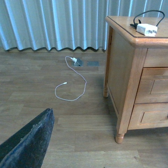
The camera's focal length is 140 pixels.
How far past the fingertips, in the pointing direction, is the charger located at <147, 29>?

325 mm ahead.

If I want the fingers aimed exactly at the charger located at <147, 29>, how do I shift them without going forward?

Jog 134 mm right and 13 mm up.

